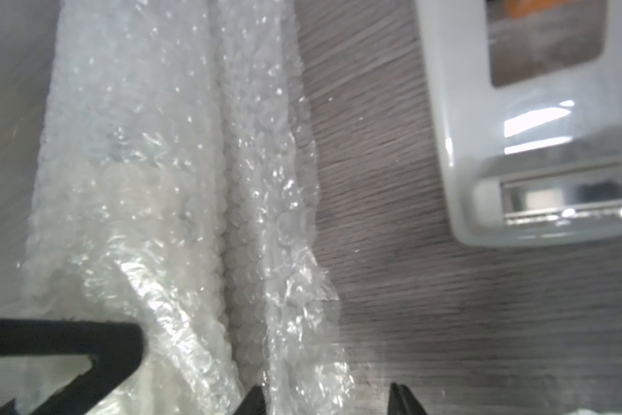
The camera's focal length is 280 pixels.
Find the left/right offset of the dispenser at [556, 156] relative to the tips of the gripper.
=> 54mm to the right
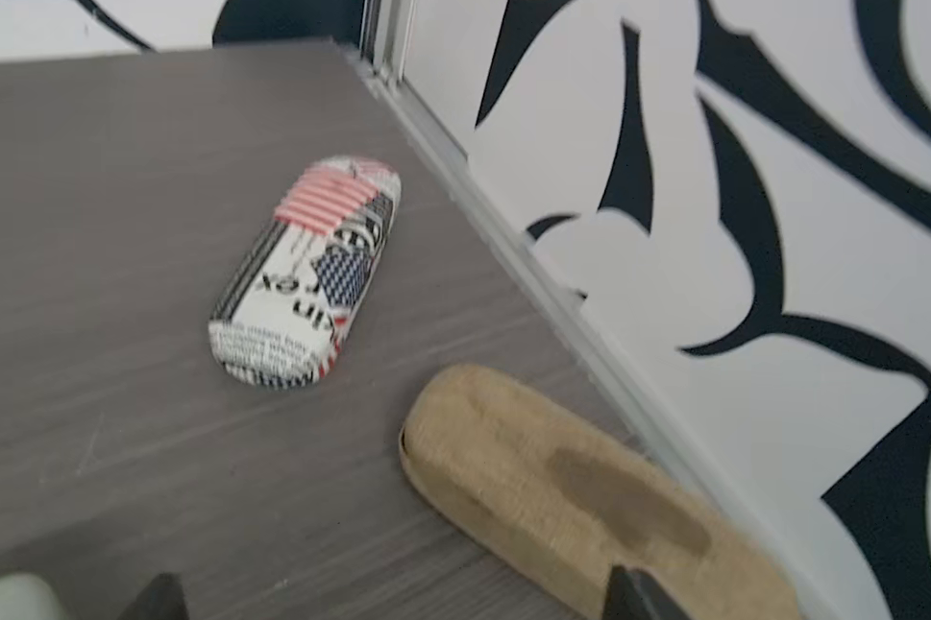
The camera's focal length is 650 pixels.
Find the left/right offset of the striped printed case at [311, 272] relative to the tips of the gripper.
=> 51mm to the left
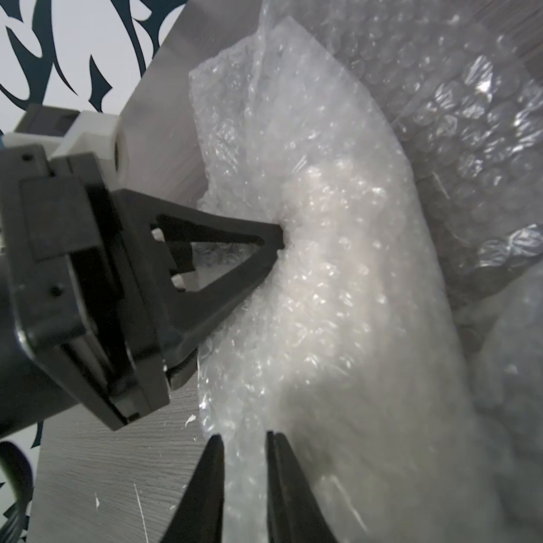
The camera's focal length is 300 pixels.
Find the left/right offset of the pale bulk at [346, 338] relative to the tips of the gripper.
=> 30mm to the right
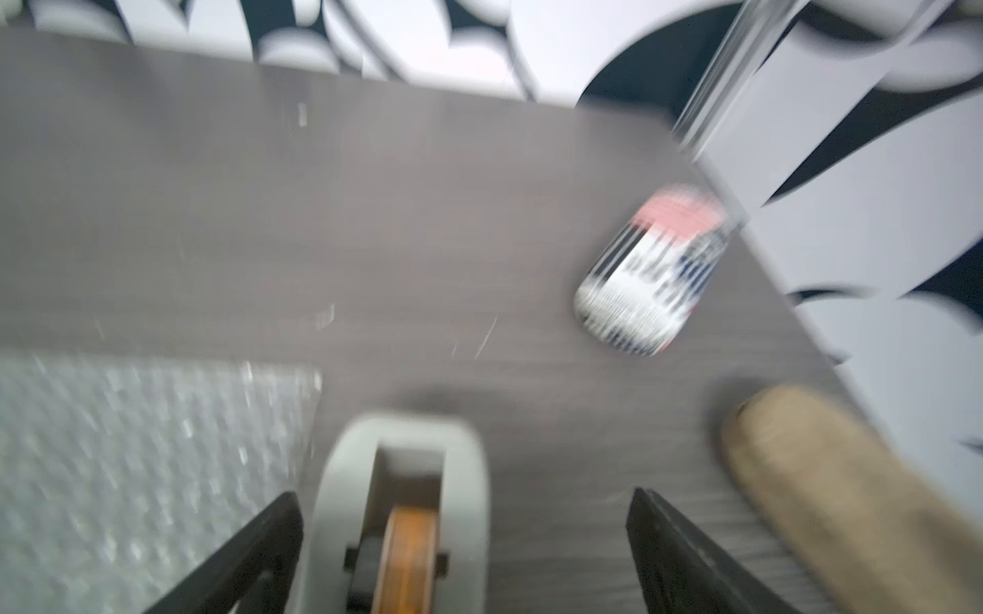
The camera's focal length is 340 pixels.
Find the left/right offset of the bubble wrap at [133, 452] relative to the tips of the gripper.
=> 139mm to the left
